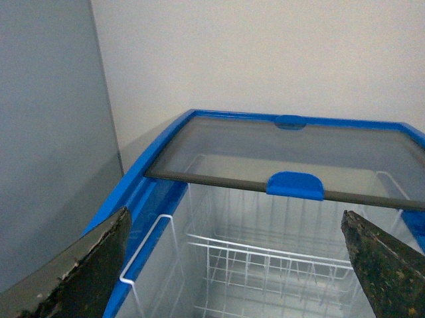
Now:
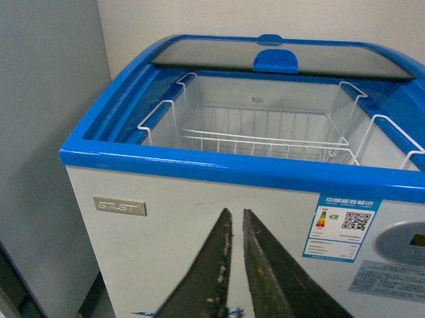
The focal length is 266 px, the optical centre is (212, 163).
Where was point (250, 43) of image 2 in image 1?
[268, 124]
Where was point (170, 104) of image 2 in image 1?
[168, 220]
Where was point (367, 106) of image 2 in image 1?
[414, 225]
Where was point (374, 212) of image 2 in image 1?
out of view
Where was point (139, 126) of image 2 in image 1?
[122, 276]
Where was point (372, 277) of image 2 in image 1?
out of view
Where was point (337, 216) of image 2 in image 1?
out of view
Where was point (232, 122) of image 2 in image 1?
[247, 205]
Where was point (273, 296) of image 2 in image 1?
on the gripper
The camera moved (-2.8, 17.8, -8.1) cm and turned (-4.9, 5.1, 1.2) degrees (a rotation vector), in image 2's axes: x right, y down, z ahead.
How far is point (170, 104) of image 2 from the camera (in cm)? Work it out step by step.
Match in image 1: (168, 220)
Lens distortion: small
Corrected for the turn = (168, 220) rotated by (4.9, -5.1, -1.2) degrees = (145, 199)
Shift in y = 199 - 104 = 95 px
Pixels from centre = 199 - 163 = 36 px
Depth = (focal length × move down - pixels from centre × move ahead) / shift = (266 × 17.8 - 36 × (-8.1)) / 95 = (4734.8 - (-291.6)) / 95 = 5026.4 / 95 = 52.9 cm
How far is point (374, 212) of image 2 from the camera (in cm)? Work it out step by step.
Match in image 1: out of view, so can't triangulate
Depth by eye ≈ 28.8 cm
